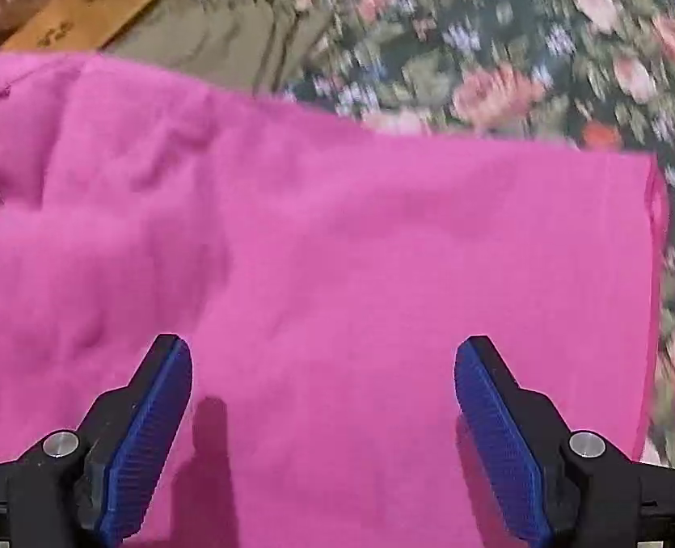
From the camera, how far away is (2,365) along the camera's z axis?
0.12 m

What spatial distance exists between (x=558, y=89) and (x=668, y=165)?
89 millimetres

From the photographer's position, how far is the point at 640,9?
0.993ft

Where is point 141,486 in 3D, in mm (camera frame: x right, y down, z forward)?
(-34, 39, 79)

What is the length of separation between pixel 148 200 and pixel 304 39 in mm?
290

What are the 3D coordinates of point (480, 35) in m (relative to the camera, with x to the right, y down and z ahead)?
(0.106, -0.171, 0.324)

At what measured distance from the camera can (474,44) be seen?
325mm

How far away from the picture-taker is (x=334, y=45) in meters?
0.37

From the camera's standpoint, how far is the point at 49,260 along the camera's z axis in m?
0.14

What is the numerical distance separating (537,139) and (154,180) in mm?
224

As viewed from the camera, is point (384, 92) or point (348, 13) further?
point (348, 13)

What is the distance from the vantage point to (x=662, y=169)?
0.26 m

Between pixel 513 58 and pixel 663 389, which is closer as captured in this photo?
pixel 663 389

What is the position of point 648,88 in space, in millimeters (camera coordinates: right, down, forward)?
(221, -124, 284)

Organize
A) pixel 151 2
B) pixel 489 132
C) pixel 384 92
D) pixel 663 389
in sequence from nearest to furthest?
pixel 663 389 < pixel 489 132 < pixel 384 92 < pixel 151 2

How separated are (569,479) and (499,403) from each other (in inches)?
0.88

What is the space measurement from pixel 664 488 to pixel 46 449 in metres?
0.10

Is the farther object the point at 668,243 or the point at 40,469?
the point at 668,243

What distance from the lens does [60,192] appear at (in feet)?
0.51

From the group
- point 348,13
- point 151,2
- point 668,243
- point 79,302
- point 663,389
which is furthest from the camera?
point 151,2

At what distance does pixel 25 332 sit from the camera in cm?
12.9

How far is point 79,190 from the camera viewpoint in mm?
157

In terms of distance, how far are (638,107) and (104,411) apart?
342 millimetres
